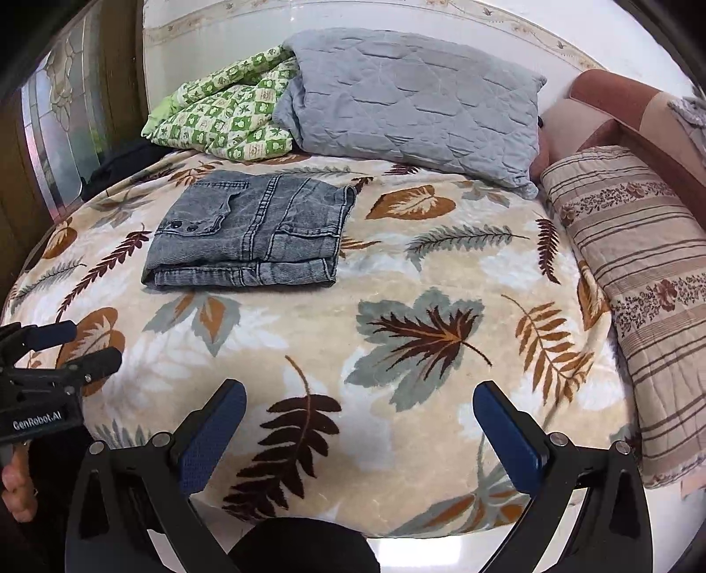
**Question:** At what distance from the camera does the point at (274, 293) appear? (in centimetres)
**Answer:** Approximately 27.9 centimetres.

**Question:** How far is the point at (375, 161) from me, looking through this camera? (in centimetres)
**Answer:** That's 54.3 centimetres.

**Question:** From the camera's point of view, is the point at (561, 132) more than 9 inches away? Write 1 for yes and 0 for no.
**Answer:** 1

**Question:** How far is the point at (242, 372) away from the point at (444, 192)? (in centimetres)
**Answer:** Looks like 46.9 centimetres.

